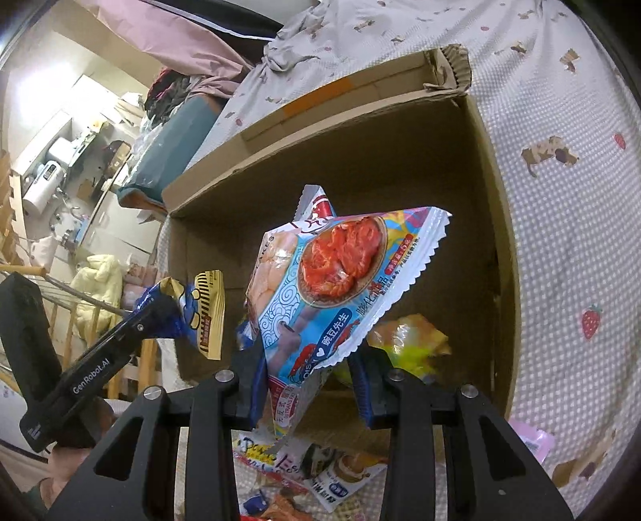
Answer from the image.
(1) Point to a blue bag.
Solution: (200,313)
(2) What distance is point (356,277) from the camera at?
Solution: approximately 8.7 centimeters
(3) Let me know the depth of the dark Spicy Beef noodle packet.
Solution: no dark Spicy Beef noodle packet in view
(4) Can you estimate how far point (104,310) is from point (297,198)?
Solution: approximately 208.4 centimeters
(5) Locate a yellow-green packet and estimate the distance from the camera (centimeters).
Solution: (413,345), 13.7 centimeters
